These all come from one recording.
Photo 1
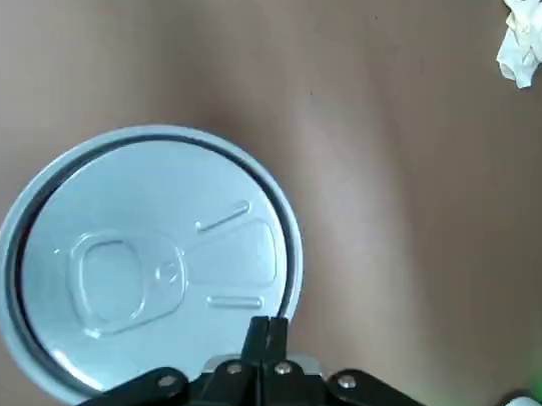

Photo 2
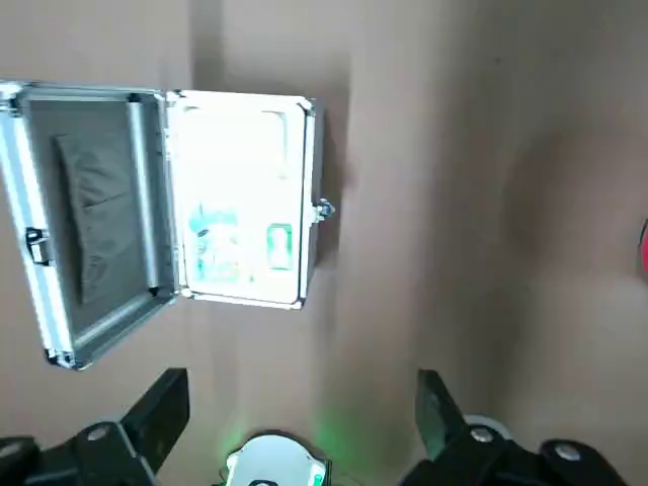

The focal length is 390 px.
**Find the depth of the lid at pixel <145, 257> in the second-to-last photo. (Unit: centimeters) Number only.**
21.8

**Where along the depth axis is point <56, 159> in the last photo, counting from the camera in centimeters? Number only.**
33.7

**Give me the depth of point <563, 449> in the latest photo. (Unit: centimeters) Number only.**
9.0

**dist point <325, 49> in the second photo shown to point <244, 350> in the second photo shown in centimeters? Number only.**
48.6

